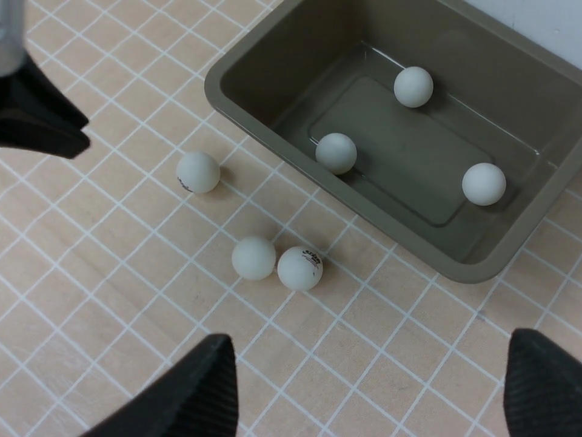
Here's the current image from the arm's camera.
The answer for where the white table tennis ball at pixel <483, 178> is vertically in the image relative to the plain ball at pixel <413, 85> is down.
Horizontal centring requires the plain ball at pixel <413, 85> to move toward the left.
